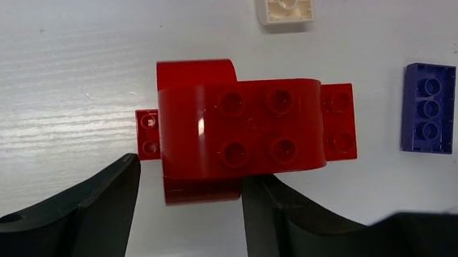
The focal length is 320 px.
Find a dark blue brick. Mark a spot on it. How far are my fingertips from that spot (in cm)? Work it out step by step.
Where the fingertips would meet: pixel (186, 163), depth ≈ 14.9 cm
Dark blue brick: pixel (428, 109), depth ≈ 23.1 cm
Forward = object depth - fingertip depth = 23.1 - 14.9 = 8.2 cm
Right of the fingertips ≈ 17.4 cm
Down from the fingertips ≈ -3.0 cm
Total distance = √(forward² + right² + down²) = √(8.2² + 17.4² + (-3.0)²) = 19.5 cm
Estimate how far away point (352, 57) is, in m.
0.23
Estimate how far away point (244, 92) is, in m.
0.10
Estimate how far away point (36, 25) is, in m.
0.21
